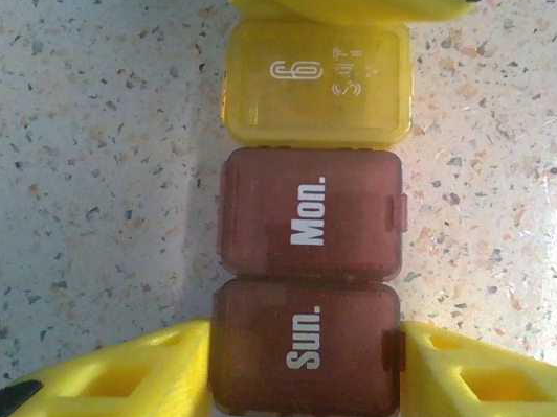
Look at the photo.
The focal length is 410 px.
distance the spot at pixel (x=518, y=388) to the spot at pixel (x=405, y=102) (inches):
2.3
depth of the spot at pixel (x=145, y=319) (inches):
4.5
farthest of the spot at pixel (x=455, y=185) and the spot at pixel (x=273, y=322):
spot at pixel (x=455, y=185)
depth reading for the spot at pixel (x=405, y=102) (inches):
3.4
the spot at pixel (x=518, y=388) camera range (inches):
2.6
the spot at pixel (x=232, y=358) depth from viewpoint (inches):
3.4
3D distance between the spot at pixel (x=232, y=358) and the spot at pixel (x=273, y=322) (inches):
0.4
